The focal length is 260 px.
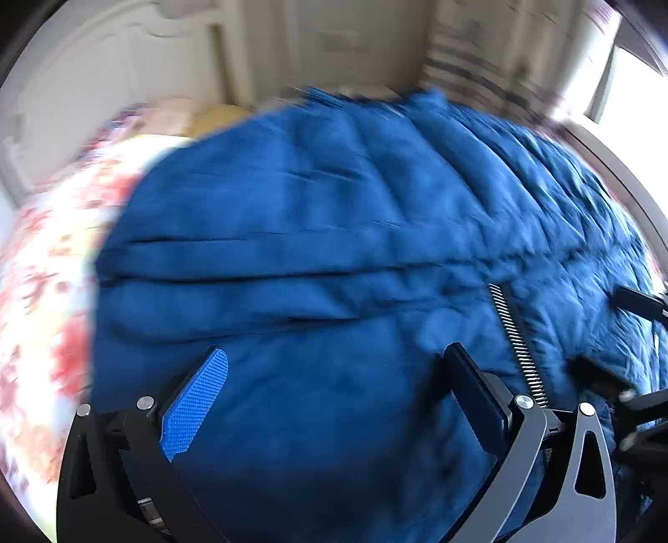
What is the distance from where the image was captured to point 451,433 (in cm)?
8.5

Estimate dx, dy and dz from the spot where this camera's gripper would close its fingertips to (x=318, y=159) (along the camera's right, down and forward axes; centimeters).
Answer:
(-1.0, -10.2, 0.7)

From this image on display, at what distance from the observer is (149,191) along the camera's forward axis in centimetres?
11.9

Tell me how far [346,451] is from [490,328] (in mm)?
89

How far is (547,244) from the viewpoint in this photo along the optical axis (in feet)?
0.39

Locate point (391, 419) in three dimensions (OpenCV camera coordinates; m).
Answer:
(0.022, 0.057, 0.090)

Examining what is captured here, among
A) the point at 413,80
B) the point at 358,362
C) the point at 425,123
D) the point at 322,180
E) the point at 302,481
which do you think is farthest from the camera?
the point at 413,80

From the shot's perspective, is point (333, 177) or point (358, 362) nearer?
point (358, 362)

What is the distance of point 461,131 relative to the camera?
0.16 meters

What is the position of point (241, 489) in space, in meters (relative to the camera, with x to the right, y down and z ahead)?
(-0.039, 0.087, 0.073)

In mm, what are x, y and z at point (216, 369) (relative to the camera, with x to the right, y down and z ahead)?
(-50, 39, 94)

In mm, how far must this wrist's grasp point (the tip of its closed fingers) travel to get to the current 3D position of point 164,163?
168

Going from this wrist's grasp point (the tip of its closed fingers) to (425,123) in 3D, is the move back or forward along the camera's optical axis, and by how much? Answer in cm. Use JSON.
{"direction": "forward", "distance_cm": 4.0}

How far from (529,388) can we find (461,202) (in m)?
0.10

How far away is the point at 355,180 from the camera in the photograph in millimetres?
127

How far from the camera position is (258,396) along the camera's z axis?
3.86 inches

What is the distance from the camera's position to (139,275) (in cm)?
10.4

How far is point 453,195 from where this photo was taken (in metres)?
0.12

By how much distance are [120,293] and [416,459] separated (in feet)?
0.54

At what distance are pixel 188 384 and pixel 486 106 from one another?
2.828 feet

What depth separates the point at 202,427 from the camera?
0.09 meters

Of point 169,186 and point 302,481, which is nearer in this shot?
point 302,481

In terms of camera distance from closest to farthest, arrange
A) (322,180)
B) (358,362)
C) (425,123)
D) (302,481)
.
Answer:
(302,481) < (358,362) < (322,180) < (425,123)

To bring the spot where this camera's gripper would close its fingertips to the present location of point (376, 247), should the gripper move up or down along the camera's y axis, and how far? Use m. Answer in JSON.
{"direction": "up", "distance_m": 0.048}

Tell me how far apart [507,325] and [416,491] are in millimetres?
92

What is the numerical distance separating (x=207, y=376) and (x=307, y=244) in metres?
0.07

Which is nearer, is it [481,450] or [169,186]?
[481,450]
